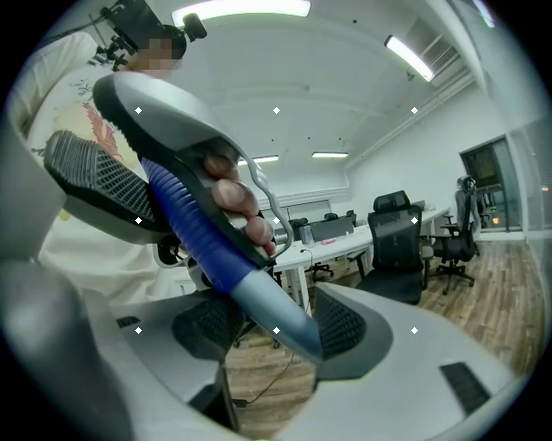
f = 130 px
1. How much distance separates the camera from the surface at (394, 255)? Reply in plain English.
It's about 3.5 feet away.
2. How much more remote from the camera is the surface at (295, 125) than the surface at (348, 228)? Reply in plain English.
The surface at (295, 125) sits 3.8 feet further back.
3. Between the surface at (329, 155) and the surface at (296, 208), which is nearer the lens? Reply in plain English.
I'd say the surface at (329, 155).
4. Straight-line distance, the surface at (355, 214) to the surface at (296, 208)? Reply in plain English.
8.3 feet or so.
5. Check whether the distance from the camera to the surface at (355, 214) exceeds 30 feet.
no
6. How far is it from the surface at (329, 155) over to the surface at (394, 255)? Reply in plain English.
About 11.8 feet.
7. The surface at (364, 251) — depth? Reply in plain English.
Depth: 3.9 feet.
